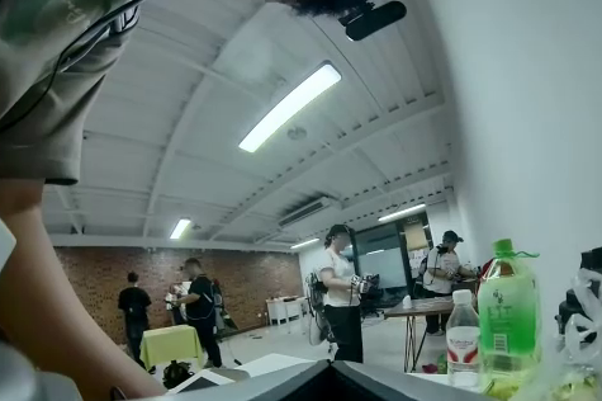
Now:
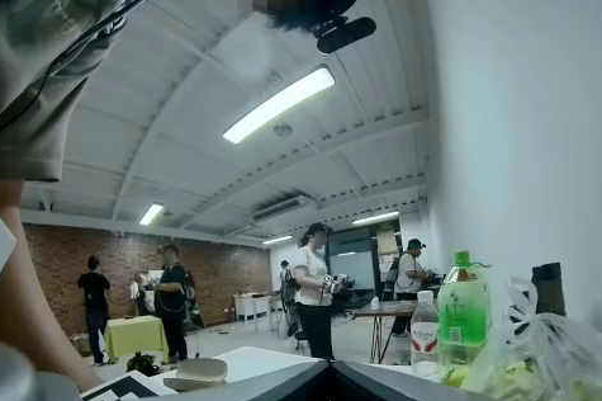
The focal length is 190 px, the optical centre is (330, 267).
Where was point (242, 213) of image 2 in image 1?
[268, 220]
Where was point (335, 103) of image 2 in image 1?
[345, 99]
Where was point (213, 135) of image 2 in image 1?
[229, 146]
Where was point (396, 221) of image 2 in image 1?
[423, 214]
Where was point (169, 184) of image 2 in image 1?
[194, 199]
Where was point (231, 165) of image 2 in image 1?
[251, 174]
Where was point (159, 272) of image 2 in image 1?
[189, 283]
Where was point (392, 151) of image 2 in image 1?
[411, 142]
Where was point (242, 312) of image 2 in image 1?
[275, 317]
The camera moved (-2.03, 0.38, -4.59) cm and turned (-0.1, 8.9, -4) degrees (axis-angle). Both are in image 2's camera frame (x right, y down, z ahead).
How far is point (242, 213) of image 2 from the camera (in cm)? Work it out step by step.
Match in image 1: (268, 220)
Lens distortion: small
Corrected for the turn = (268, 220) rotated by (0.1, -8.9, 4) degrees = (237, 211)
Disparity in x = 237 - 242 = -5 px, too small to triangulate
Estimated depth ~ 425.3 cm
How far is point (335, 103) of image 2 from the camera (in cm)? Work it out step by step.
Match in image 1: (345, 99)
Lens distortion: too large to triangulate
Estimated depth ~ 173.6 cm
